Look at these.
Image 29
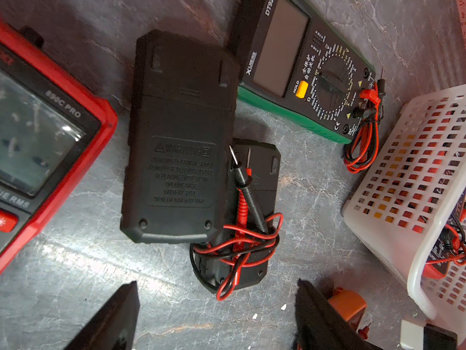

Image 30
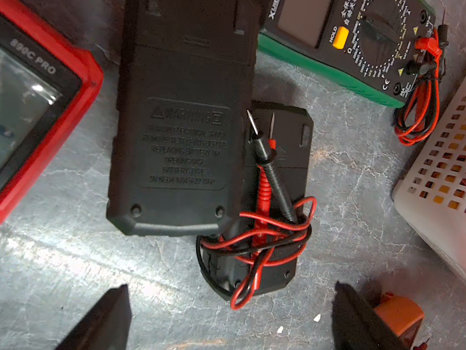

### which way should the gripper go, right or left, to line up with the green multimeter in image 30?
Right

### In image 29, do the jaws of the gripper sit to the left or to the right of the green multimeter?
Left

